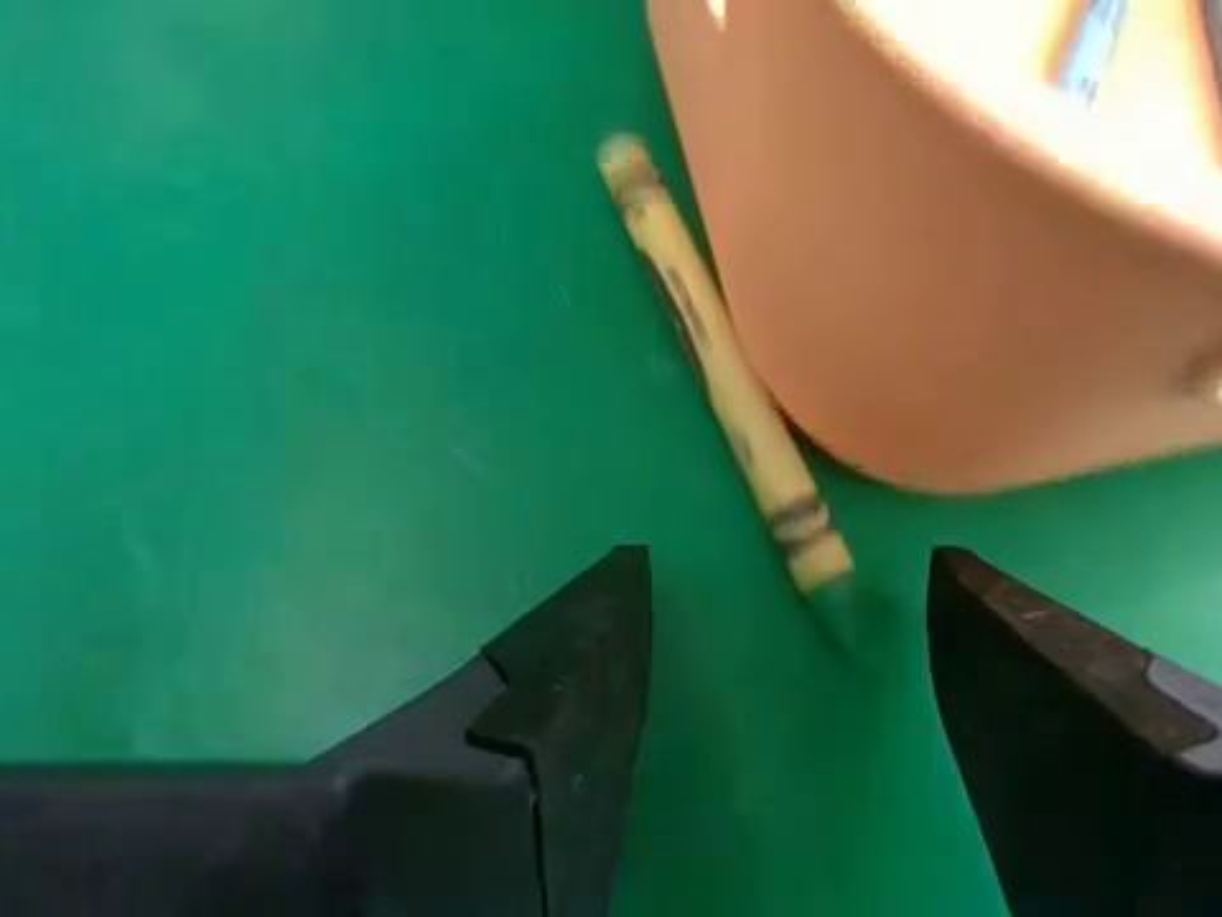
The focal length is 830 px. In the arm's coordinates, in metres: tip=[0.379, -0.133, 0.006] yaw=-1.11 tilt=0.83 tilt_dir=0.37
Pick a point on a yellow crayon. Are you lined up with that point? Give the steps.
Yellow crayon: pixel (810, 538)
Going straight down, the gripper lands at: (796, 610)
Gap right in the image ≈ 0.001 m
Gap up in the image ≈ 0.009 m
Image right, in the arm's axes = (cos(yaw), sin(yaw)) = (cos(-1.11), sin(-1.11)) = (0.445, -0.896)
Image up, in the arm's axes = (-sin(yaw), cos(yaw)) = (0.896, 0.445)
Move = gap right × image right + gap up × image up = 0.001 × (0.445, -0.896) + 0.009 × (0.896, 0.445) = (0.009, 0.003) m
Target = tip + move = (0.379, -0.133) + (0.009, 0.003) = (0.388, -0.130) m
Length of the move = √(0.009² + 0.003²) = 0.009 m
Lined up (within 0.02 m)? 0.009 < 0.02, so yes
